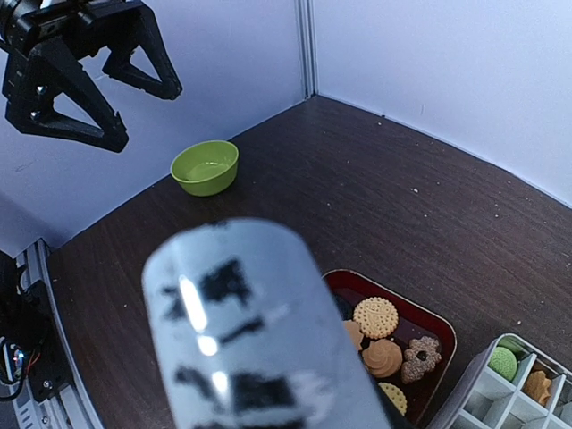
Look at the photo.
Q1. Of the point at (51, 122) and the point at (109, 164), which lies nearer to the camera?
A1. point at (51, 122)

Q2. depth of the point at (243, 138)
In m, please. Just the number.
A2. 0.599

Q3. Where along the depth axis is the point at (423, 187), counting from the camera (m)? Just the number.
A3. 0.452

